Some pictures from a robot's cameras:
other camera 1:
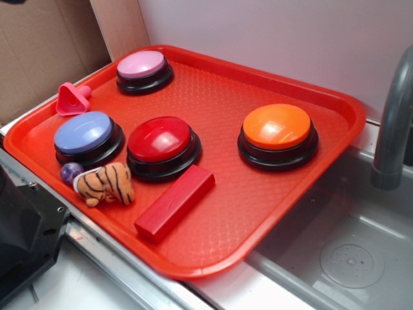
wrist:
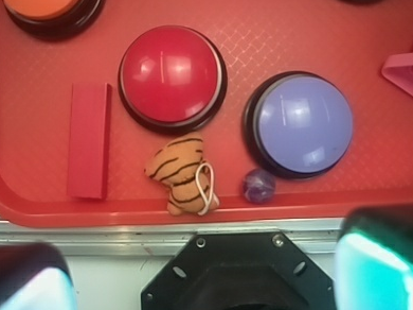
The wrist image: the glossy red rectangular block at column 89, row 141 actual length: 8.8 cm.
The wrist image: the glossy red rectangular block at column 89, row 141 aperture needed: 2.9 cm.
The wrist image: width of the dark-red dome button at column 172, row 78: 7.7 cm.
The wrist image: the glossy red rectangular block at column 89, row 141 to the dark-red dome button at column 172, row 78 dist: 8.2 cm.
